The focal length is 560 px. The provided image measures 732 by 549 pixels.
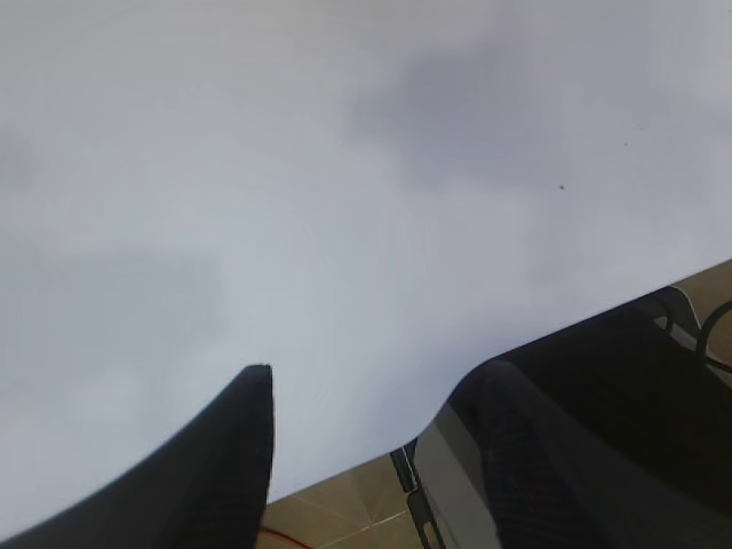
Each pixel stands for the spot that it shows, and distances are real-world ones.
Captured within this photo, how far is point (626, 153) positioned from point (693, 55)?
0.206ft

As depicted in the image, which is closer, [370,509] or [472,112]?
[472,112]

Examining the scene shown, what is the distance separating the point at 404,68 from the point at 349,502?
0.941m

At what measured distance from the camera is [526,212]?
29.7 cm

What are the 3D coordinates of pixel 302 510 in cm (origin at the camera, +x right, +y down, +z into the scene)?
(-11.9, 47.2, 105.3)

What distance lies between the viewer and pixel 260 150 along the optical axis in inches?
11.50

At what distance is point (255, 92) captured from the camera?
29.2 cm

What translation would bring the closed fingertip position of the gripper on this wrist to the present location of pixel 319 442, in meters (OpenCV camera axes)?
(-0.027, 0.065, 0.174)

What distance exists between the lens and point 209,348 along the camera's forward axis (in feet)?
0.957

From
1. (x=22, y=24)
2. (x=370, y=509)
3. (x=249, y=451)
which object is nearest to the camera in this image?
(x=249, y=451)

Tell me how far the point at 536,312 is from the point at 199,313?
0.176 m

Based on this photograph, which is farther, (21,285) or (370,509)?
(370,509)

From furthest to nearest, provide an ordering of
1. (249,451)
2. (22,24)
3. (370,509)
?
1. (370,509)
2. (22,24)
3. (249,451)

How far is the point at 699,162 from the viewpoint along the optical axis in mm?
300

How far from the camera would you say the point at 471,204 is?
29.6 centimetres

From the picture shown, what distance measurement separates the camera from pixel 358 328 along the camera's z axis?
29.5cm

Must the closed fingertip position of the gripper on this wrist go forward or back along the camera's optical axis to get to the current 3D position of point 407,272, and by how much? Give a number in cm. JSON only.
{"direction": "forward", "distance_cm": 17.5}

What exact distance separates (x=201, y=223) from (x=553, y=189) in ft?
0.604

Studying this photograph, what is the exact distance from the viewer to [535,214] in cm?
29.7

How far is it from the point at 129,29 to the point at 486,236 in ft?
0.696

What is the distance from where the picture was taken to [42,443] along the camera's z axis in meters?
0.289

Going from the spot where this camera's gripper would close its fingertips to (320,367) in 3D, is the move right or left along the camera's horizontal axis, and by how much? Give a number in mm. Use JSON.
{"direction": "left", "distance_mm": 26}

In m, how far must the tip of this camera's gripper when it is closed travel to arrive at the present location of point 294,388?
0.181

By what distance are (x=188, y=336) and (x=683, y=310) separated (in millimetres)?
914

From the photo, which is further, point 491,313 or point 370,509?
point 370,509

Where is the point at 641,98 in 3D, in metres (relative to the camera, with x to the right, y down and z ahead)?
(0.144, -0.083, 0.298)

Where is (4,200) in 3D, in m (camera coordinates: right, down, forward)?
(-0.184, -0.028, 0.288)
